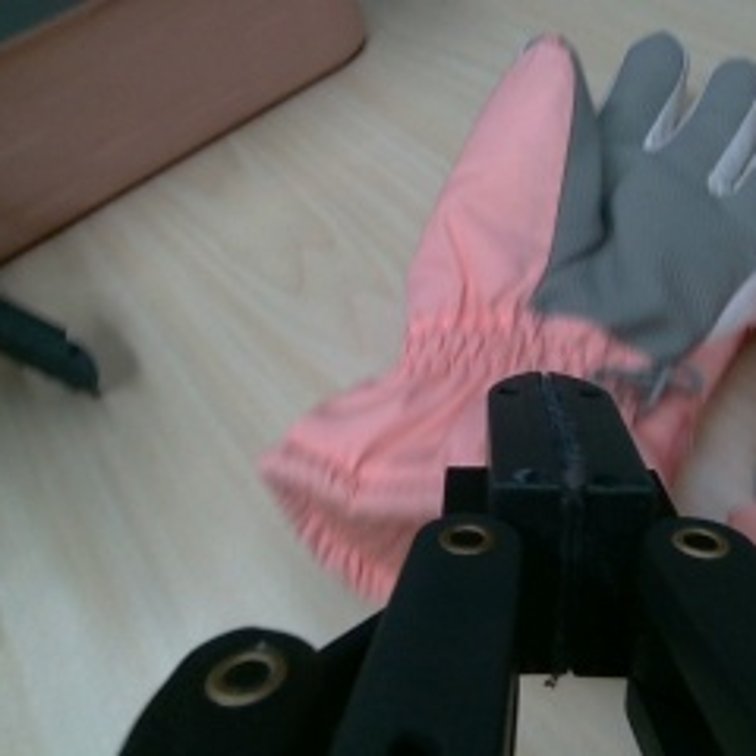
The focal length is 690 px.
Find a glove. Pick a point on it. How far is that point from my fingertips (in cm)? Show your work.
Where the fingertips would meet: at (528, 417), depth ≈ 11.2 cm
Glove: at (603, 263), depth ≈ 17.7 cm
Forward = object depth − fingertip depth = 17.7 − 11.2 = 6.5 cm
Right of the fingertips ≈ 2.4 cm
Down from the fingertips ≈ -3.6 cm
Straight-line distance = √(forward² + right² + down²) = √(6.5² + 2.4² + (-3.6)²) = 7.8 cm
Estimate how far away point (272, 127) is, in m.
0.314
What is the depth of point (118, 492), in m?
0.217
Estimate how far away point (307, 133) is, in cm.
30.5
